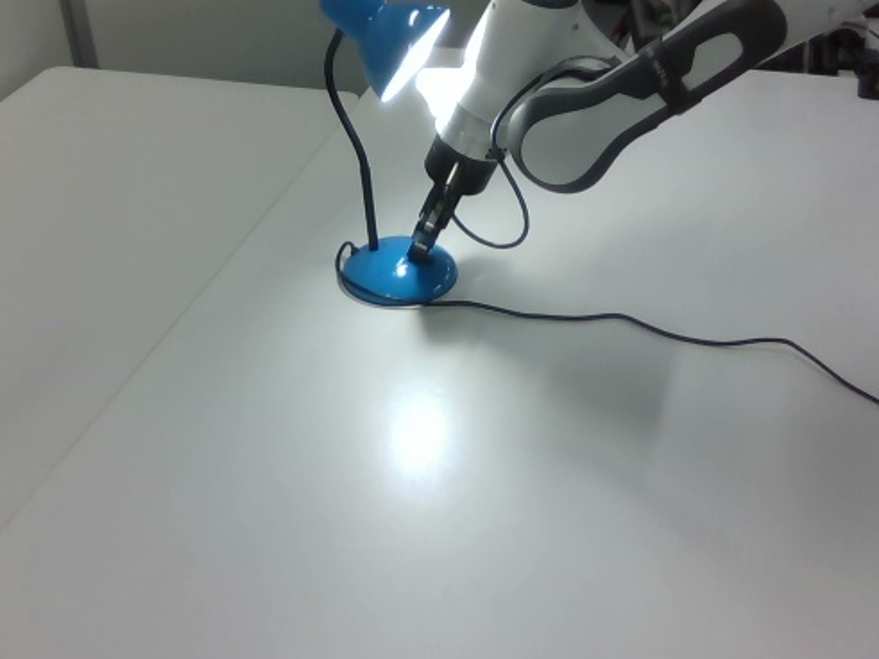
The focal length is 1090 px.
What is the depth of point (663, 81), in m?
0.923
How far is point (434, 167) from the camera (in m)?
1.161
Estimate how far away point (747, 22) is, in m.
0.881
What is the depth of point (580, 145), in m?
0.969
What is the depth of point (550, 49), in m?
1.033
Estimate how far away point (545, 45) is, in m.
1.028
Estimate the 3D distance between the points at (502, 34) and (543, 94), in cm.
8.1
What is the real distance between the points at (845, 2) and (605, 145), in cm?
21.7
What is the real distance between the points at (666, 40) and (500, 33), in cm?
17.1
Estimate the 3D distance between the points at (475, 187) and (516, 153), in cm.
15.4
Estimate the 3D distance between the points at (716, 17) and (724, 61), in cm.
3.7
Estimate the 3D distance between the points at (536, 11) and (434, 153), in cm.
20.0
